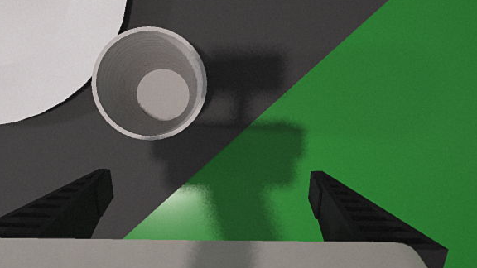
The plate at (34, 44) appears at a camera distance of three hundred twenty-three millimetres.
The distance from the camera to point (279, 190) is three hundred fifty-eight millimetres.
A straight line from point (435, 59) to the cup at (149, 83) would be two hundred ninety-seven millimetres long.
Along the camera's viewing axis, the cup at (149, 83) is three hundred thirty-six millimetres out.
